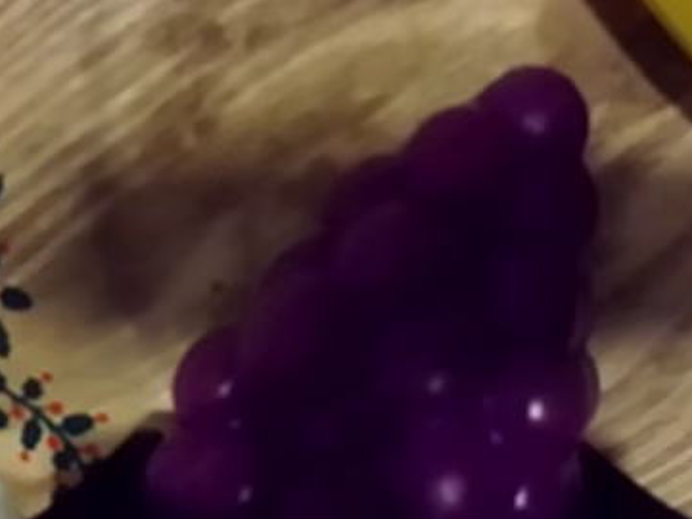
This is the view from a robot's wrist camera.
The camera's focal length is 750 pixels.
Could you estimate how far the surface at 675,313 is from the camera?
14.1 centimetres.
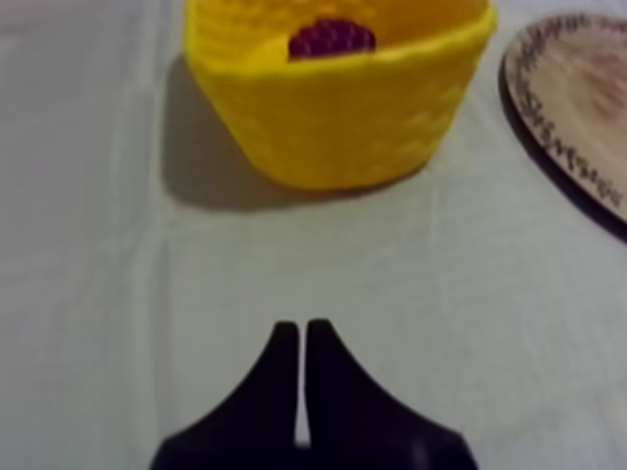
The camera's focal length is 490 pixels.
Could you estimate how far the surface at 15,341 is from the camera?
28.1 centimetres.
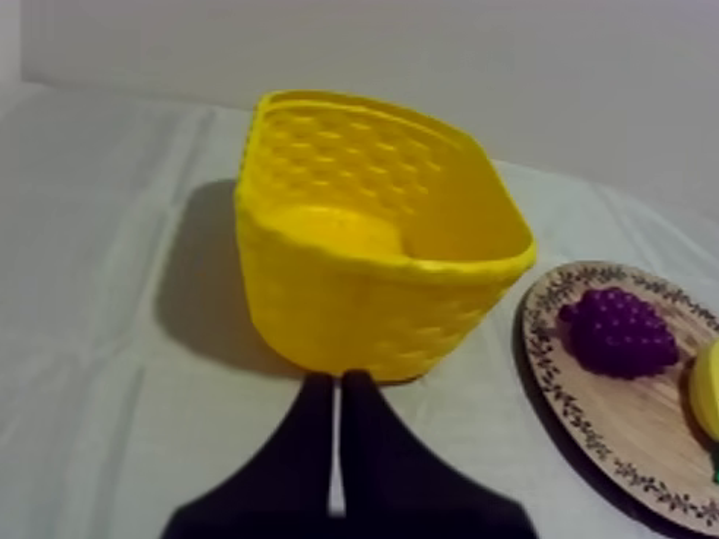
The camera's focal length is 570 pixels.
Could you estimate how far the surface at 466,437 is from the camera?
36.2 centimetres.
